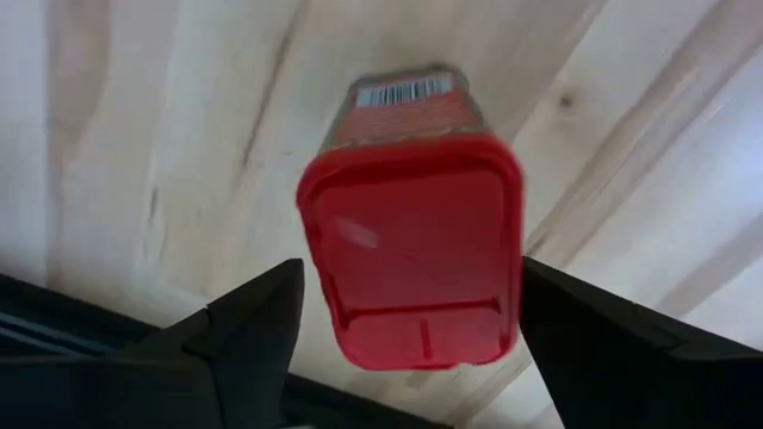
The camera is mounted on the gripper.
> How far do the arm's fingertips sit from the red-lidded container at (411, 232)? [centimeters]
3.1 cm
